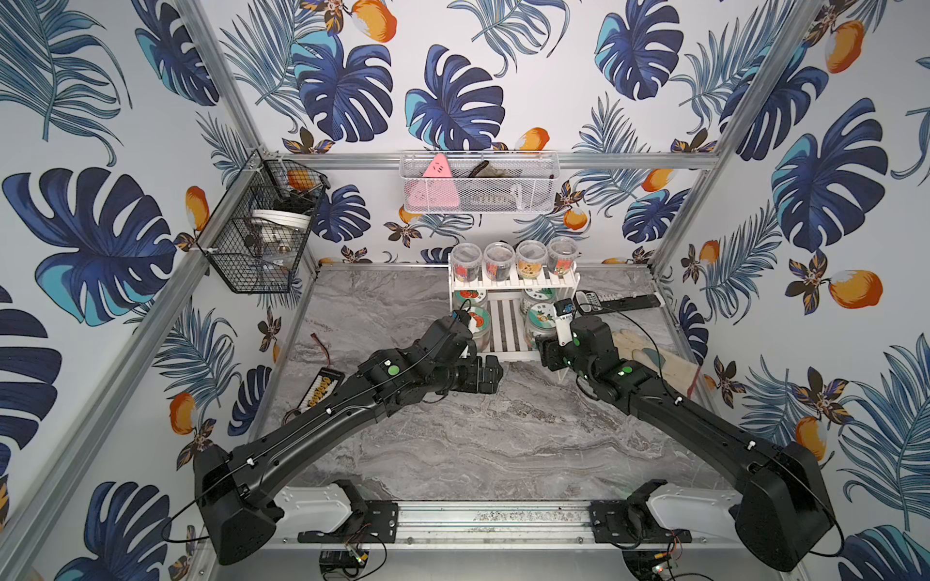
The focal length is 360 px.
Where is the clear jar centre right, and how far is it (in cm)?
(563, 252), 79.8 cm
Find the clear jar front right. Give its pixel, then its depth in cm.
(532, 255), 79.5 cm
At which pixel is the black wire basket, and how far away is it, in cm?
(266, 236), 92.6 cm
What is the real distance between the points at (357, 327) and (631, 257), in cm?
95.6
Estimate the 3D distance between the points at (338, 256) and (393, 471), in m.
0.748
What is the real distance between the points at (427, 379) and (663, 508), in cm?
47.4
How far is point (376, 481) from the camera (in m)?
0.816
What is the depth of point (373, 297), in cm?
115.7
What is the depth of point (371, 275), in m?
1.220
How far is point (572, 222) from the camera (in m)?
1.148
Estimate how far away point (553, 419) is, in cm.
90.9
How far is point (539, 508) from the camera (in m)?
0.791
